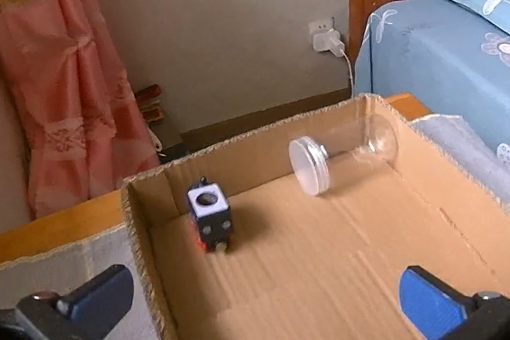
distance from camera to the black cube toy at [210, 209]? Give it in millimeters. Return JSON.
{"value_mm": 315}
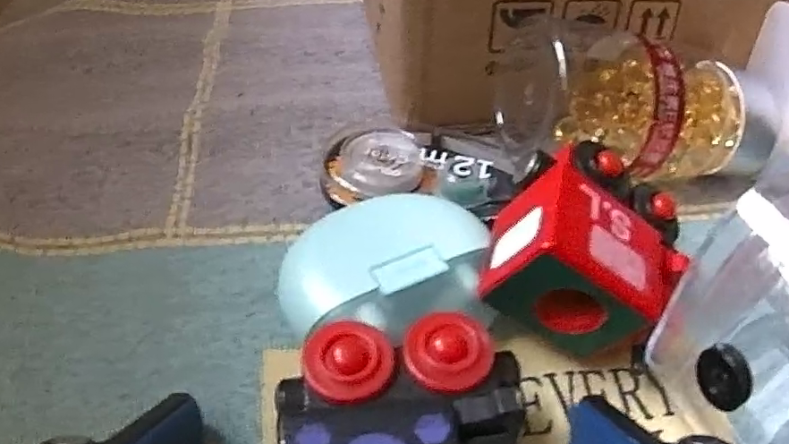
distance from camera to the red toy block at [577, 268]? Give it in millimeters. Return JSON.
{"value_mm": 140}
